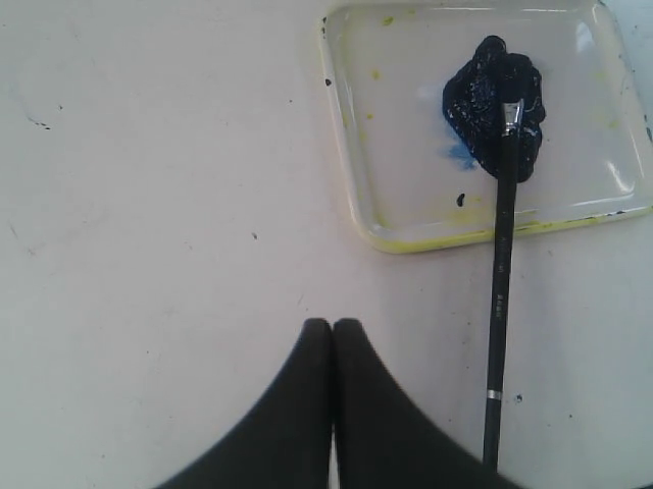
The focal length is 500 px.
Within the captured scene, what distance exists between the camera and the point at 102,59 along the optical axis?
0.33m

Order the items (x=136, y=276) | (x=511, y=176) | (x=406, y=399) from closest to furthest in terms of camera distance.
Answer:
(x=406, y=399), (x=136, y=276), (x=511, y=176)

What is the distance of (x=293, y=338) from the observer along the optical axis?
12.48 inches

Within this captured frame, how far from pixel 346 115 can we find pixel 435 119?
0.226 ft

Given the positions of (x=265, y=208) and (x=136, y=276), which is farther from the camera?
(x=265, y=208)

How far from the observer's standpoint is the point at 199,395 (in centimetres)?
29.7

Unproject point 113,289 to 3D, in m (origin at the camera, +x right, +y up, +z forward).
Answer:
(-0.126, -0.041, 0.302)

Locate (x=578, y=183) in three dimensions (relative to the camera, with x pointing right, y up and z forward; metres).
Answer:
(0.194, 0.029, 0.389)

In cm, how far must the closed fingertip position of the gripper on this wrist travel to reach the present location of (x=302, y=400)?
4.0

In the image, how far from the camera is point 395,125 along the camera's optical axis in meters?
0.37

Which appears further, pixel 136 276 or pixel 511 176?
pixel 511 176

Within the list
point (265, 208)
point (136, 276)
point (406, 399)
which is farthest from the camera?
point (265, 208)

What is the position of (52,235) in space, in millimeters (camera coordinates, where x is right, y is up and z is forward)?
(-162, -8, 302)

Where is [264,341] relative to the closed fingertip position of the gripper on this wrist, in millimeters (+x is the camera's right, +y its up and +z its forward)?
(-39, -43, 193)

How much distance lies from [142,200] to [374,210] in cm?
15.3

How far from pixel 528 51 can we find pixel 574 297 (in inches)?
7.82

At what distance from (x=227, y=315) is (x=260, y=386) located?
4.8 centimetres

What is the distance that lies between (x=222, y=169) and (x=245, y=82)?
6.7cm

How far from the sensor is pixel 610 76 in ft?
1.38

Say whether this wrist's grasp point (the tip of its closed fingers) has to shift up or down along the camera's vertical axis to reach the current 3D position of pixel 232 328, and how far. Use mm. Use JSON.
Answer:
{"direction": "down", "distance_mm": 34}

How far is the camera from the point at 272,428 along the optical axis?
7.3 centimetres

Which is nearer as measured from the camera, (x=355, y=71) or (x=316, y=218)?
(x=316, y=218)

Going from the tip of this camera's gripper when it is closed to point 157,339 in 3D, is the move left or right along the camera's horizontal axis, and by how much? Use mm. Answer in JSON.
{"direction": "left", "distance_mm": 101}

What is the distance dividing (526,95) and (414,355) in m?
0.21

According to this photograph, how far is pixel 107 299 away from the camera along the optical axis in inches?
11.82

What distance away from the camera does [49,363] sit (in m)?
0.29

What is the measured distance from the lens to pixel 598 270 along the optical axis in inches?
14.79
